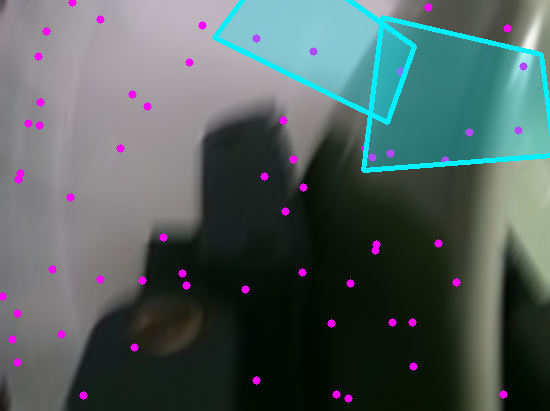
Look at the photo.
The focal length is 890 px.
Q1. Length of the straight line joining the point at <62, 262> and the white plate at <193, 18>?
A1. 4.6 cm

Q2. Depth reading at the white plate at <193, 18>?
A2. 13.8 cm

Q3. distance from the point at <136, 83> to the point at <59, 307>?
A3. 3.6 cm

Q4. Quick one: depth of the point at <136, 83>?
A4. 12.9 cm

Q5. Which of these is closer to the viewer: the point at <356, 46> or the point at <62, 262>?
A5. the point at <62, 262>

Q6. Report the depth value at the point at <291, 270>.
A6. 7.9 cm

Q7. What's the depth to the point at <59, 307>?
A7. 11.1 cm

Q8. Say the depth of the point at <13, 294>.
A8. 9.9 cm

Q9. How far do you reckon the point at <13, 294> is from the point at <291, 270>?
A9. 3.6 cm

